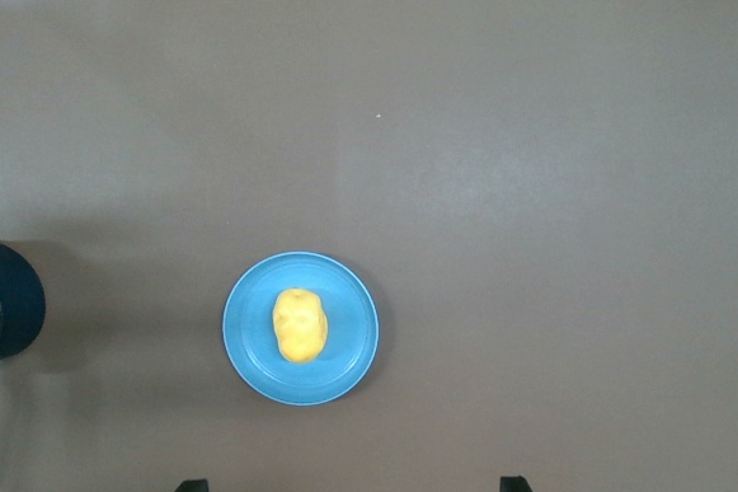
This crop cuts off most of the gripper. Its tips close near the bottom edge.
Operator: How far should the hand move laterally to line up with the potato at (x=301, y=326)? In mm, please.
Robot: That's 87 mm to the left.
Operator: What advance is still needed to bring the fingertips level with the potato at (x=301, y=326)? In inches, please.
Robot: Roughly 16.4 in.
